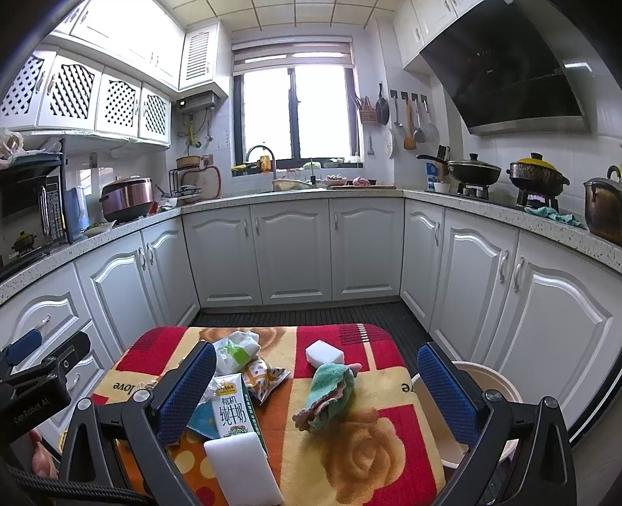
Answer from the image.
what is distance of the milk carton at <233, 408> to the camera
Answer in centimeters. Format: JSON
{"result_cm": 24.2}
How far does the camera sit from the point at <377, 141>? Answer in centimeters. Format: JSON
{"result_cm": 164.2}
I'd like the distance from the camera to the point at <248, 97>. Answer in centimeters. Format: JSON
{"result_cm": 165.7}
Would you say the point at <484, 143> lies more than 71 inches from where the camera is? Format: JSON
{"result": false}
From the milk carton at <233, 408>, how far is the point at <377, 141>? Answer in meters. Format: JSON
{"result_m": 1.960}
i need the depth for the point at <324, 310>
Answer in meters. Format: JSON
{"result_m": 1.560}
